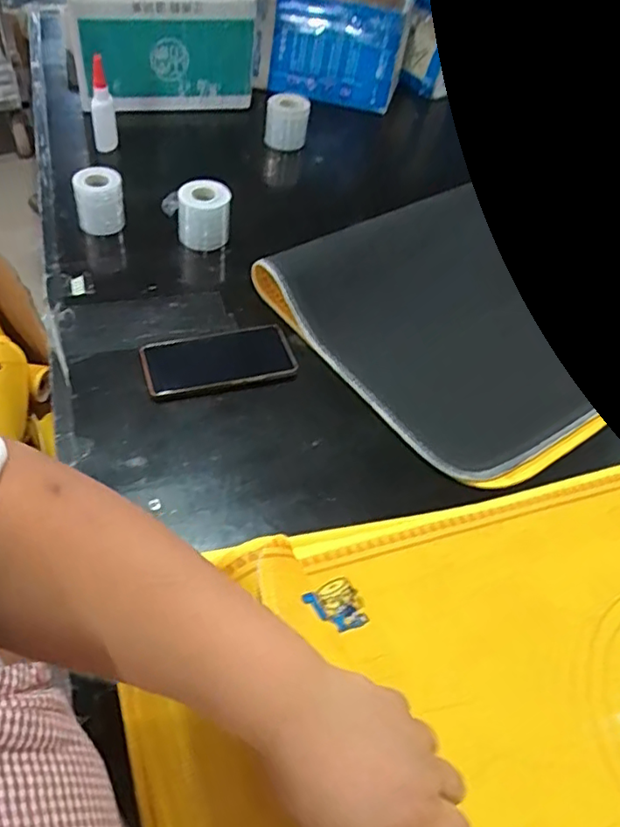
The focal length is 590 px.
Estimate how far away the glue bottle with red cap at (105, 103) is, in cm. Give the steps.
Opposite edges: (95, 53), (108, 153)
Physical size ≈ 14.6 cm
Size in the image = sqrt((108 - 95)^2 + (153 - 53)^2) = 101 px
Depth = focal length * physical size / size in the image = 590 * 14.6 / 101 = 85.3 cm
